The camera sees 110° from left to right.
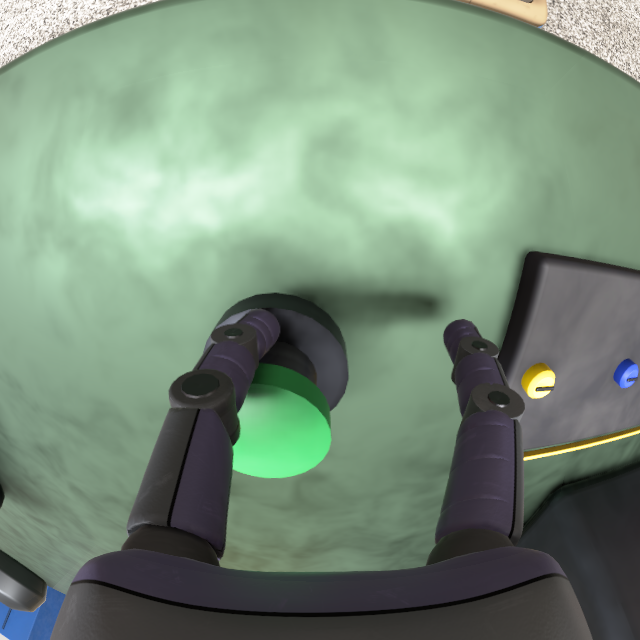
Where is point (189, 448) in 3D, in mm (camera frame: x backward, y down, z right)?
(-67, 29, -29)

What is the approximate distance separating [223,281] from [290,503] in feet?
0.64

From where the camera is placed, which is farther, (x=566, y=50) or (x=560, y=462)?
(x=560, y=462)

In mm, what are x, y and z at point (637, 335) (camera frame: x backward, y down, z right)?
(-154, 11, 217)

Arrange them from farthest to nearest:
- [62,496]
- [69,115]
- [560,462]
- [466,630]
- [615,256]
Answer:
[62,496] → [560,462] → [615,256] → [69,115] → [466,630]

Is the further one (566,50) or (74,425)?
(74,425)

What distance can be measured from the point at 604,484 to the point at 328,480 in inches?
11.82

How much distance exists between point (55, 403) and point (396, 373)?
264mm

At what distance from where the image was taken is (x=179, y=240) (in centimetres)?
15.2

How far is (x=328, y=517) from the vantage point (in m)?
0.26

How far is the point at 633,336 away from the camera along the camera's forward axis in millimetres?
154

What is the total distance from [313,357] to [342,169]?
0.09 m

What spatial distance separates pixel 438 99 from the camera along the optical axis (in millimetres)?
122

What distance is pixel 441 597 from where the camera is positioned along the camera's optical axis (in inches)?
1.19

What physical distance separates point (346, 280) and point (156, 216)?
0.331 ft

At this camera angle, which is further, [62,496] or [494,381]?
[62,496]

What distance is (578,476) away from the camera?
256mm

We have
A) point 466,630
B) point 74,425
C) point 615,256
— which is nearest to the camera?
point 466,630

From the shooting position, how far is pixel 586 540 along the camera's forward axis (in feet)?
0.61

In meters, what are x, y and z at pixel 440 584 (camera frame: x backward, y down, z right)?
(-0.034, 0.037, 0.017)

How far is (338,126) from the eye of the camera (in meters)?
0.13

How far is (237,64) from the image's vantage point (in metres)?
0.12

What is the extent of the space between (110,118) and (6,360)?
21.8 centimetres
